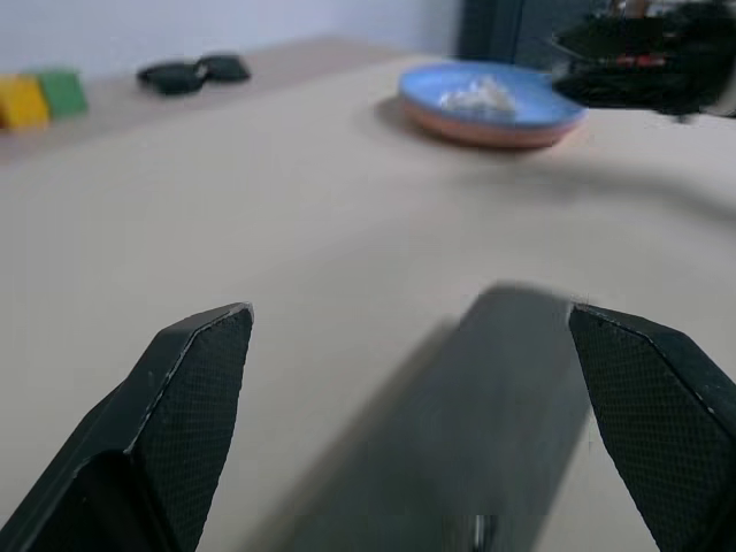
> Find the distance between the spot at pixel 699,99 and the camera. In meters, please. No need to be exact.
Roughly 0.30 meters.
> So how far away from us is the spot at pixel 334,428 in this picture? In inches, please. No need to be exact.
Roughly 7 inches.
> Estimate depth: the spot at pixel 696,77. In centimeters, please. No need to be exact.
Roughly 29 centimeters.
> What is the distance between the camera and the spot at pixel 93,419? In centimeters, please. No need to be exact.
Roughly 6 centimeters.
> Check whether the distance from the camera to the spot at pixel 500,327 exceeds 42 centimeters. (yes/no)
No.
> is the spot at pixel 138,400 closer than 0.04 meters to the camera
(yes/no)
No.
